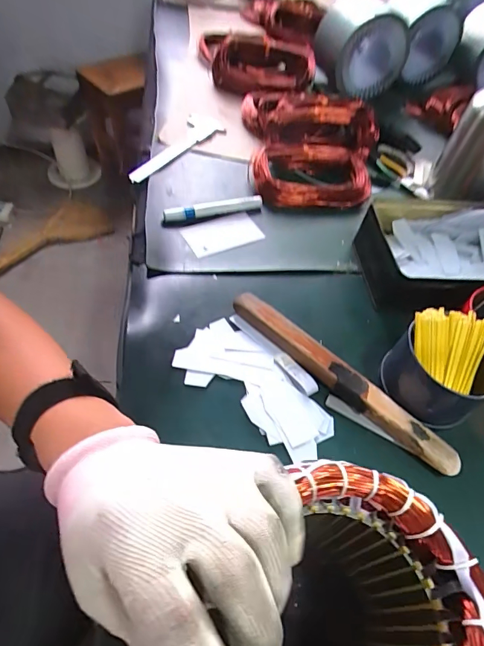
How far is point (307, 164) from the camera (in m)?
0.620
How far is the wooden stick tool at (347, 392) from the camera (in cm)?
43.8
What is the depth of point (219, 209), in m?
0.572
